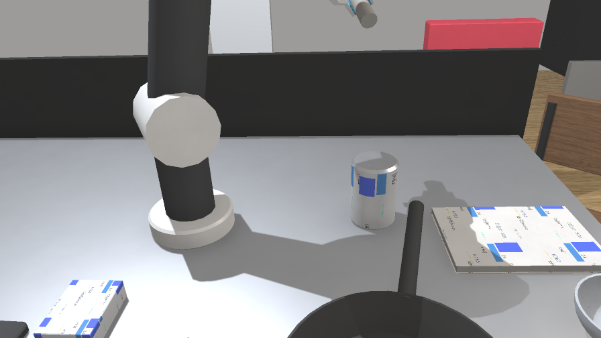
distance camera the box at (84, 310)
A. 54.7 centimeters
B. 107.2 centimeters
A. 54.7 centimeters
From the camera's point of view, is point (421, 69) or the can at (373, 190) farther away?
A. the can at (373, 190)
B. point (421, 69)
B. point (421, 69)
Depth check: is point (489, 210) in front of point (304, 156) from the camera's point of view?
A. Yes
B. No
A. Yes
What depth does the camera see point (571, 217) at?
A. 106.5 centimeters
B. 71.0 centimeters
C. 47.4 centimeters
B. 71.0 centimeters
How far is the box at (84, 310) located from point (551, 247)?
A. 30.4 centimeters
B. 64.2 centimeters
B. 64.2 centimeters
